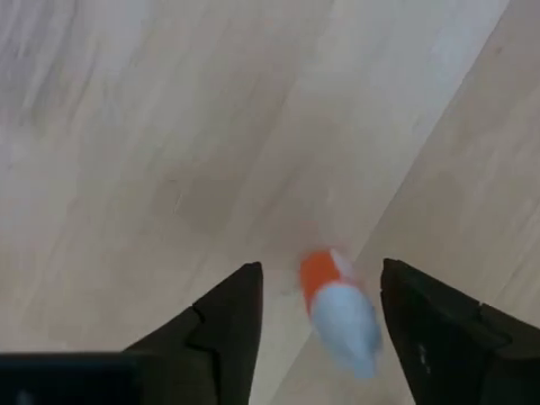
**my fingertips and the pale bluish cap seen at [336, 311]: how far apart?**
about 14 mm

